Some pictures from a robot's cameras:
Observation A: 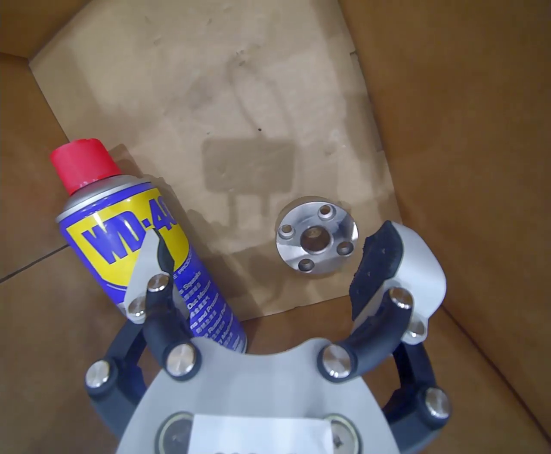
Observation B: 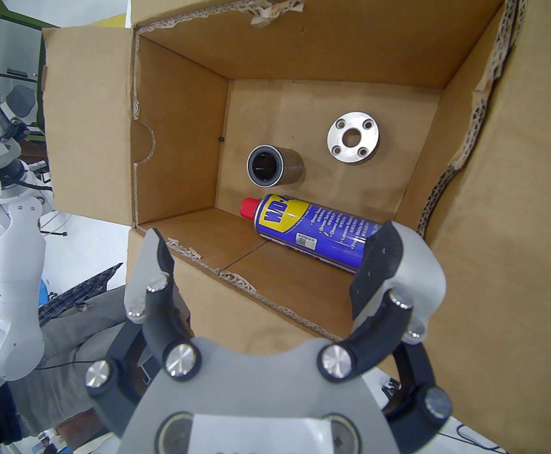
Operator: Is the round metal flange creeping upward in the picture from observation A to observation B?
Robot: yes
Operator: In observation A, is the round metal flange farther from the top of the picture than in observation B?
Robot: yes
